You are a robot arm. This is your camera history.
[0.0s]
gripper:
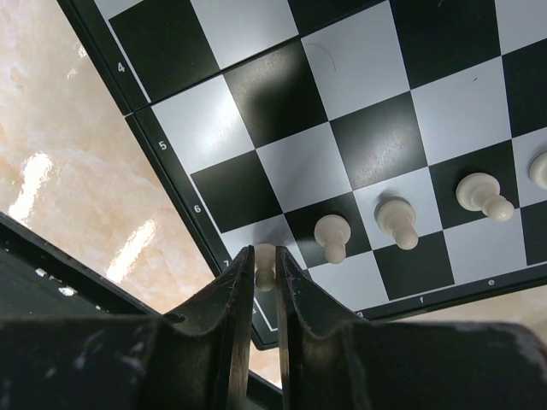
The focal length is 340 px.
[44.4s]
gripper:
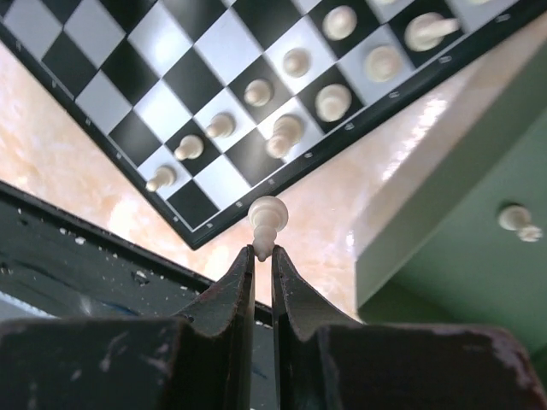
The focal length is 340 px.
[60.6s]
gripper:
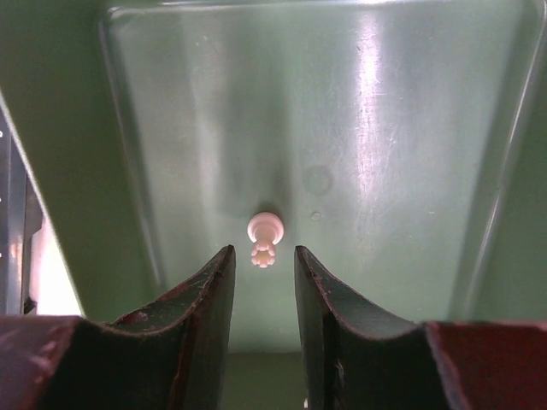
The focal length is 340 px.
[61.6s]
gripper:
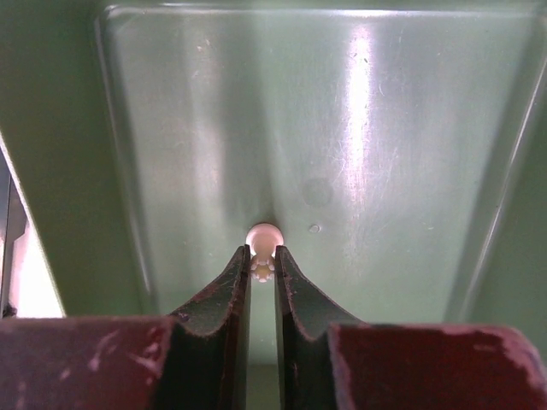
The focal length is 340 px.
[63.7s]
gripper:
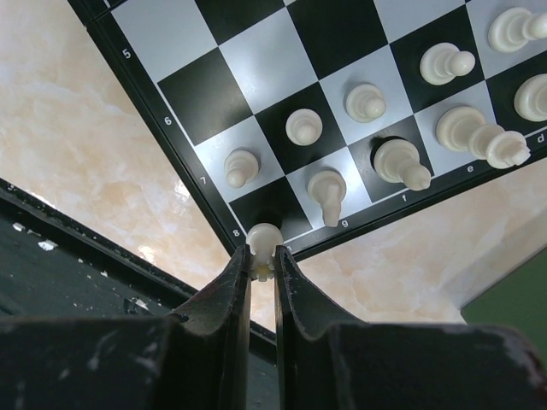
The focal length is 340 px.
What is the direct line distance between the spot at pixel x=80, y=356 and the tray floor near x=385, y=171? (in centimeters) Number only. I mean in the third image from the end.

14.5

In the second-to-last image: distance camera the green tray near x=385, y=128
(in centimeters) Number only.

14.1

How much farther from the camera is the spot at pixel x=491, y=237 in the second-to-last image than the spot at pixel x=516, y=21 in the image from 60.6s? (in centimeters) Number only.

3.4

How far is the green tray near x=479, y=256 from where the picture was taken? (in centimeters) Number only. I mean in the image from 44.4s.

24.6

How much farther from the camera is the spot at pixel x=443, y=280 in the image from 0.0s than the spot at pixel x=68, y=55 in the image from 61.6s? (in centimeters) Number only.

4.9

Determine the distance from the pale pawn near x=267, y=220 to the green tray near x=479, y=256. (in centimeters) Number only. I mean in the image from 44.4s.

17.8

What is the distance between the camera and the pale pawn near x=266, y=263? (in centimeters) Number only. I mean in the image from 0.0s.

14.7

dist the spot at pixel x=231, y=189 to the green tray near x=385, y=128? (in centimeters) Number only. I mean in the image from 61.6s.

7.2

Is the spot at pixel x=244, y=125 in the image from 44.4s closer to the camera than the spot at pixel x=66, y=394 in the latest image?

No

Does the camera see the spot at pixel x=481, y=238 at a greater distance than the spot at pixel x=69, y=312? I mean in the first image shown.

No

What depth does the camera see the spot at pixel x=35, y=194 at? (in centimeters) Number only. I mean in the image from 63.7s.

18.6

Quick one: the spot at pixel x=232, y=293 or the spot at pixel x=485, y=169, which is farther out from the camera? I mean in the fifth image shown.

spot at pixel x=485, y=169

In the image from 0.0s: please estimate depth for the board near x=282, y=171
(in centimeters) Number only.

14.1

